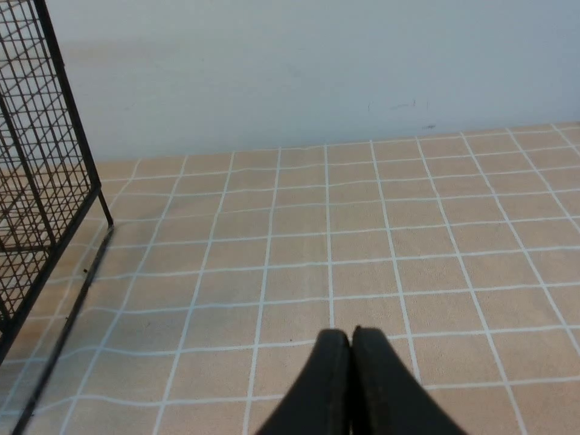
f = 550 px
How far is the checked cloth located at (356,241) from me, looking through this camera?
17.2 in
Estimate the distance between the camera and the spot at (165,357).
14.0 in
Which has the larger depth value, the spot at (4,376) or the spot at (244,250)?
the spot at (244,250)
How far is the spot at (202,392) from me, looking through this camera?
12.9 in
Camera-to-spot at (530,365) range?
12.2 in
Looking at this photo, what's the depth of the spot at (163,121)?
24.2 in
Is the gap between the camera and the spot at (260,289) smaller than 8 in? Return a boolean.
false
